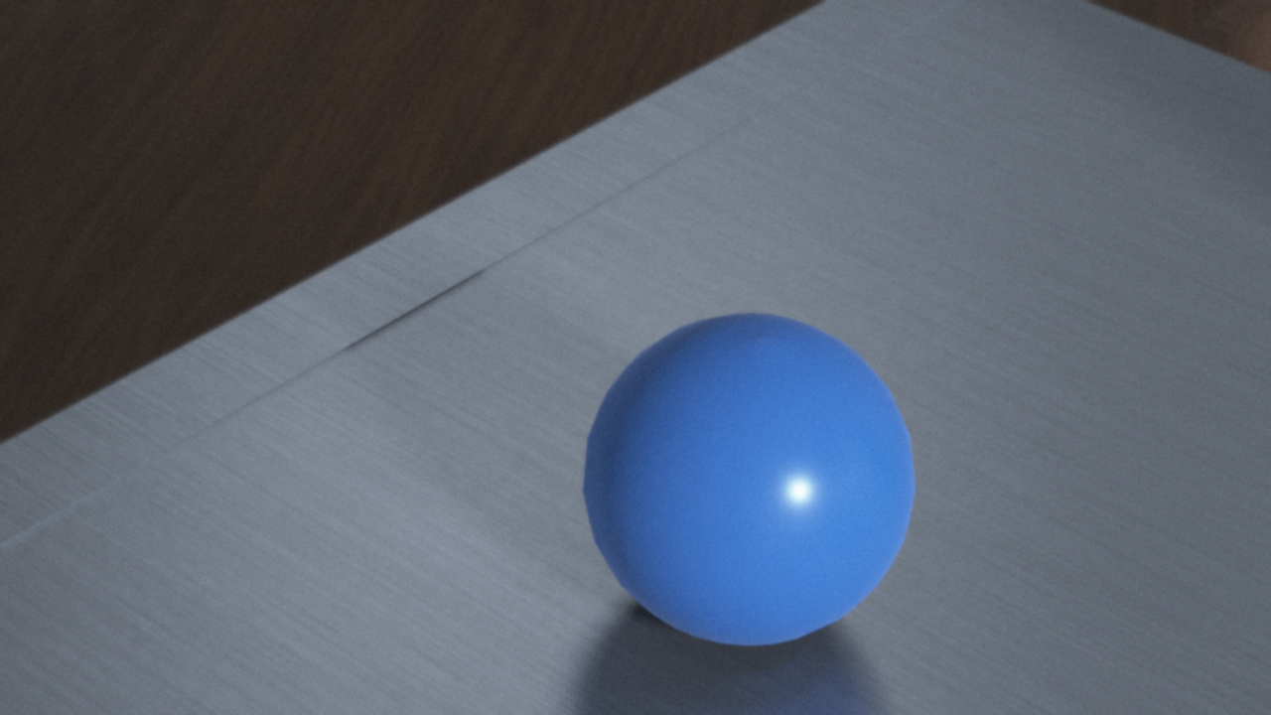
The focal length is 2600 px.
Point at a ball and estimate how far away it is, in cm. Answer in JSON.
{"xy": [749, 479], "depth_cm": 31.5}
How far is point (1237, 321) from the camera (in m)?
0.42
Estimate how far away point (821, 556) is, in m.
0.32
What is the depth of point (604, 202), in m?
0.43
